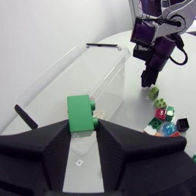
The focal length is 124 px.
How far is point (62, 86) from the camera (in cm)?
37.7
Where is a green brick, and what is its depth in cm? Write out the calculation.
Location: (80, 111)
Edges: (68, 114), (92, 112)
Apparent size = sqrt((92 - 68)^2 + (114 - 112)^2) = 24 px
True size: about 2.1 cm
Depth = focal length * true size / apparent size = 124 * 2.1 / 24 = 10.9 cm
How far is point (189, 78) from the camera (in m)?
0.35
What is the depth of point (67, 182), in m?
0.25
